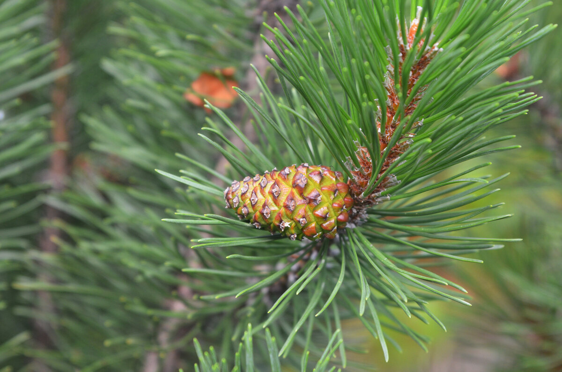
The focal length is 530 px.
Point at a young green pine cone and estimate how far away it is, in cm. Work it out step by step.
Location: (294, 201)
Edges: (224, 198), (352, 204)
Apparent size = √((352 - 224)² + (204 - 198)²) = 128 px
Real size ≈ 3.8 cm
Depth = focal length · real size / apparent size = 530 · 3.8 / 128 = 15.7 cm
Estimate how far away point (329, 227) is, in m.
0.160
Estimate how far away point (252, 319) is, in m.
0.208
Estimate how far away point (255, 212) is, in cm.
15.6
